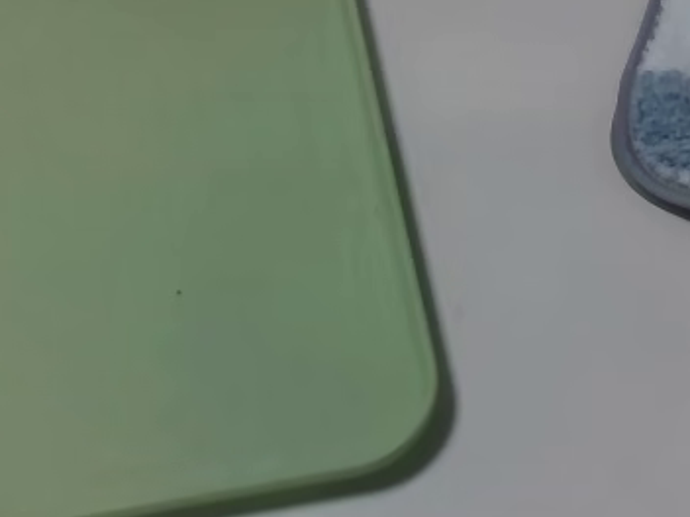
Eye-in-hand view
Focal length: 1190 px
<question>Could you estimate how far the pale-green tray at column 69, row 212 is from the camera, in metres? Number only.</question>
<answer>0.456</answer>
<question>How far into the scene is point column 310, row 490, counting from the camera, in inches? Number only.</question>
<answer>15.1</answer>
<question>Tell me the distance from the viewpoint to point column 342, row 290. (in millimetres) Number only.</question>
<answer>426</answer>
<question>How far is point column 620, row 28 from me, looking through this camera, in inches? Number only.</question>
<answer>19.3</answer>
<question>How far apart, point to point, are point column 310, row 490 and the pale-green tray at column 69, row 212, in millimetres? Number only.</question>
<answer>151</answer>
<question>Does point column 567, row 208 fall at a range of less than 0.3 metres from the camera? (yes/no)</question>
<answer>no</answer>
